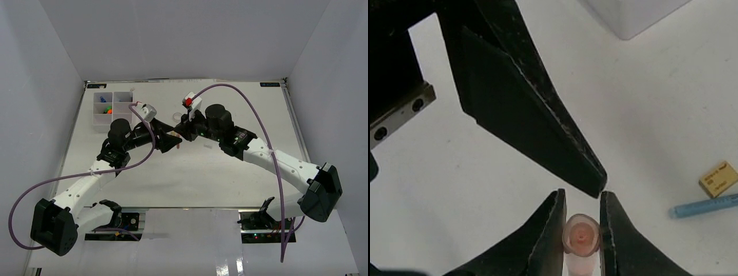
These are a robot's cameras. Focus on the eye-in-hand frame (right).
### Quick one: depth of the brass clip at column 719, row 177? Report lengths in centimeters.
The camera is separated from the brass clip at column 719, row 177 by 39 cm.

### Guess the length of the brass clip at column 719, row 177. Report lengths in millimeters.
End to end, the brass clip at column 719, row 177 spans about 35 mm.

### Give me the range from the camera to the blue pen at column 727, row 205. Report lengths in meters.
The blue pen at column 727, row 205 is at a depth of 0.38 m.

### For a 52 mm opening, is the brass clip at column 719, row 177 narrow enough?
Yes

